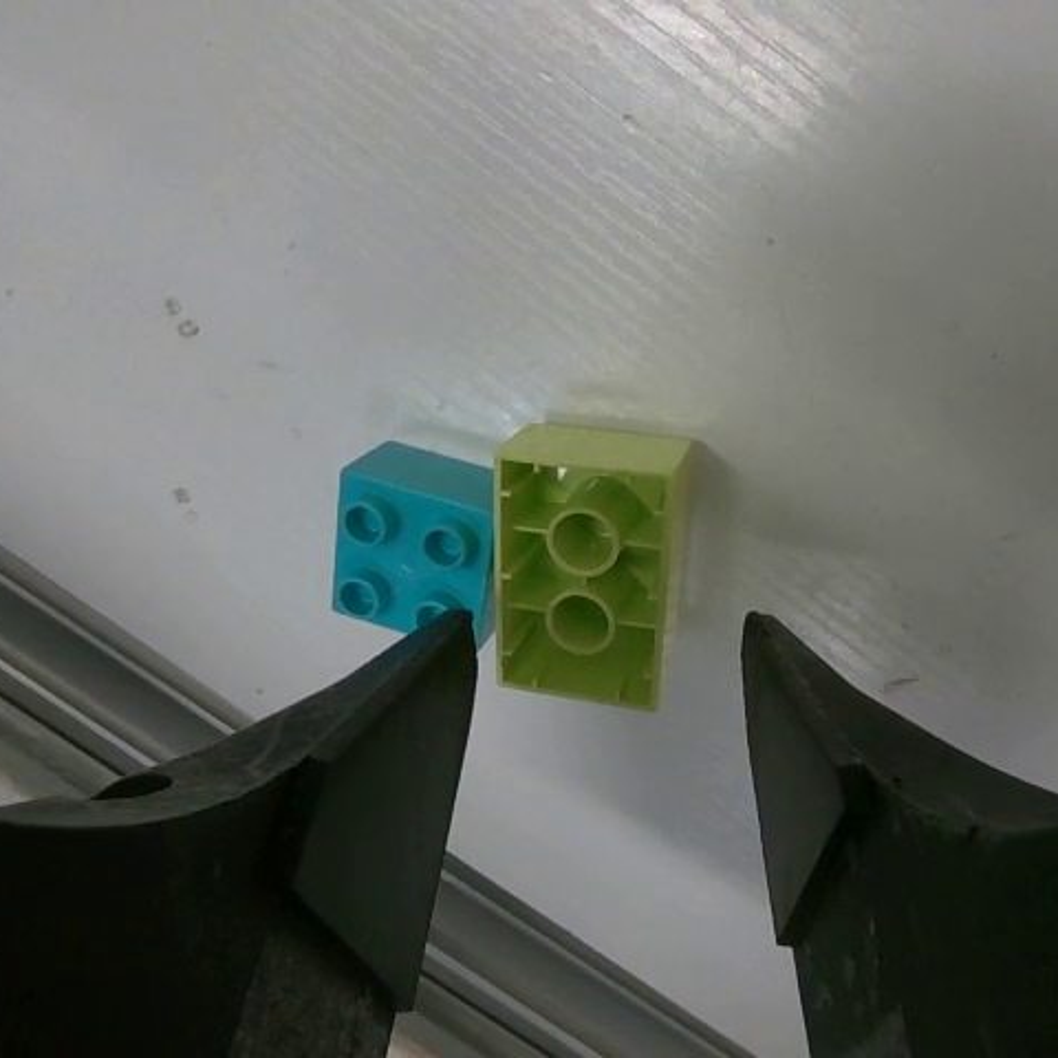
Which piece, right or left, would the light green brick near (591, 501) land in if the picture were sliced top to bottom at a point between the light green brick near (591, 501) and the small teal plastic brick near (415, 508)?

right

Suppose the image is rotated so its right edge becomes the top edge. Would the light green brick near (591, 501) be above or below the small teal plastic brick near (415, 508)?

above

